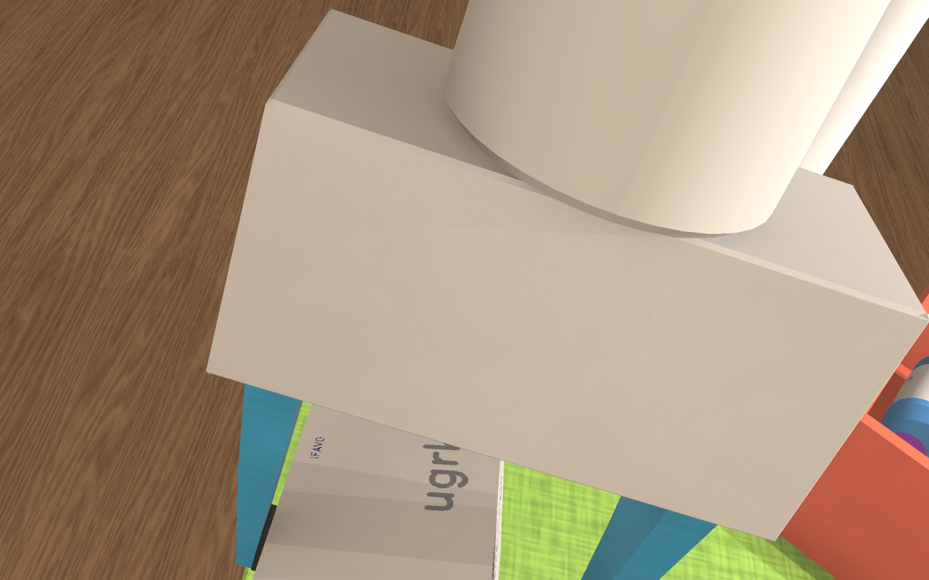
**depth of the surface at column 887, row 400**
31.9in

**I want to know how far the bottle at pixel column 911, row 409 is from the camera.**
29.2in

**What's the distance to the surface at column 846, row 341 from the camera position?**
7.3in

